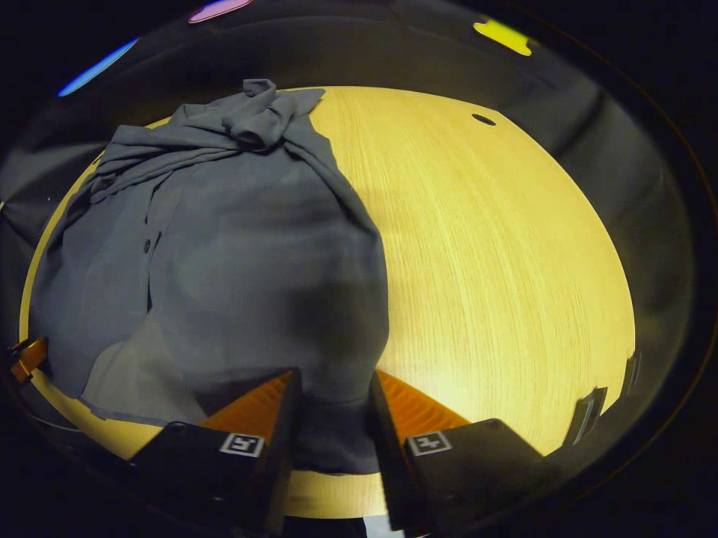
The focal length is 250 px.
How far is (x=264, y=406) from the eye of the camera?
89mm

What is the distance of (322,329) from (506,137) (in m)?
0.488

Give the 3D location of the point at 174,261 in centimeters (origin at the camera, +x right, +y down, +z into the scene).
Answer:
(-15.1, -0.8, 15.5)

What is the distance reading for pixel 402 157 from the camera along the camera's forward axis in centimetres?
24.9

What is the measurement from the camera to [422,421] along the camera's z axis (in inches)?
3.26

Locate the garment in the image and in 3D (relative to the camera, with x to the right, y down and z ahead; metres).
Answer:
[241,254], at (-0.087, -0.013, 0.163)

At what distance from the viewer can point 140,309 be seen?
132mm

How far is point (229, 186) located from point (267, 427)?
0.227 m

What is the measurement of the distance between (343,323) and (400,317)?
0.135 ft

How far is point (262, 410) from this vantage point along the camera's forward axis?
85mm

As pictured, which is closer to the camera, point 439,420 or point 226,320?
point 439,420

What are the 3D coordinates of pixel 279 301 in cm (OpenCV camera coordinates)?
(-5.3, 2.5, 15.1)

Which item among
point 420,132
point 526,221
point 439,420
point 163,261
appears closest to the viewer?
point 439,420

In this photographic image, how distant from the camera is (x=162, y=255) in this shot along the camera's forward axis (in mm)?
156

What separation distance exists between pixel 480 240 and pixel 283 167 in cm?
20.5

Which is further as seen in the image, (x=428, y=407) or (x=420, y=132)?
(x=420, y=132)

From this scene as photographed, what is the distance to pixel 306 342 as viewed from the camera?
14.1 centimetres

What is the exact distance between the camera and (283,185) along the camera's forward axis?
0.197m
